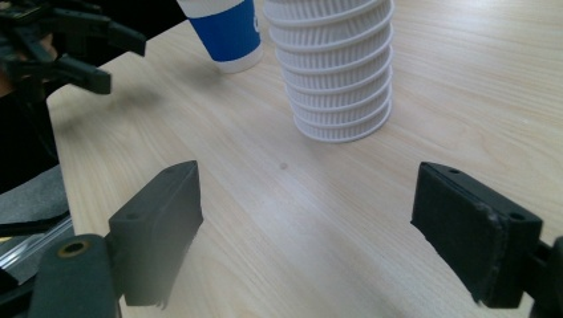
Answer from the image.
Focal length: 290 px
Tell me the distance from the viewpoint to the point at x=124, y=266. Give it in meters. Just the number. 0.066
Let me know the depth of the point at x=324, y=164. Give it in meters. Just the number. 0.203
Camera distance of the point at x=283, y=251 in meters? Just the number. 0.168
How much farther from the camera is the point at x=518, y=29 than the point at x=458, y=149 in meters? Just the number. 0.067
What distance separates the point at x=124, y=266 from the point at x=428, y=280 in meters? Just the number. 0.134
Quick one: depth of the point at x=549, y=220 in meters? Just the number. 0.142
